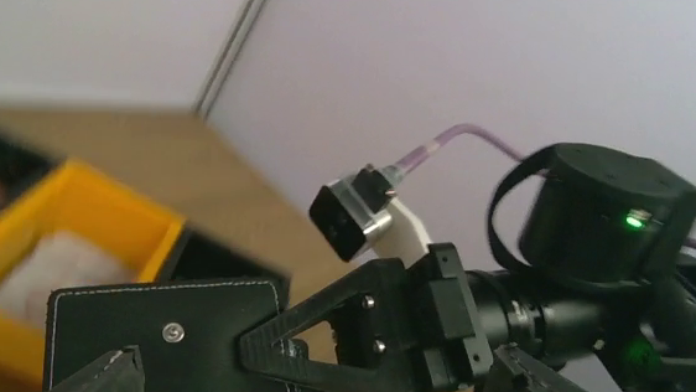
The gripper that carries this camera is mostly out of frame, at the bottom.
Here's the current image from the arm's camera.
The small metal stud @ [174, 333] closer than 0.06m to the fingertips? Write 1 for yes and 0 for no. 0
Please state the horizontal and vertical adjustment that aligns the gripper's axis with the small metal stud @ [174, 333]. left: 0.060m, down: 0.072m
